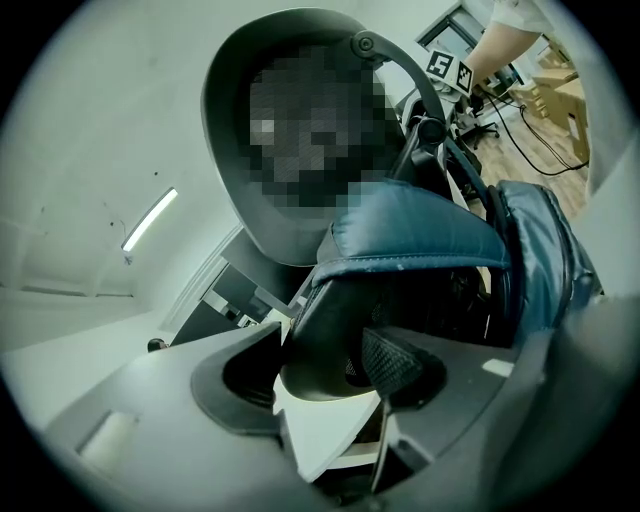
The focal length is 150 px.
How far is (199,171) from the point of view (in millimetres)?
2111

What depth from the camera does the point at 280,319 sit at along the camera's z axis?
765 millimetres

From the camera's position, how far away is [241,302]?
2.686 ft

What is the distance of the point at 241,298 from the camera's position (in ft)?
2.683

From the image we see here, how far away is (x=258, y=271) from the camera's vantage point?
0.497 meters

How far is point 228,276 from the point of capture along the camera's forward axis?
79.3 cm

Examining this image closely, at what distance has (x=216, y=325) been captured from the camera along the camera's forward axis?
0.711 m

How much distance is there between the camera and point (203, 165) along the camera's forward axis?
2.107 meters
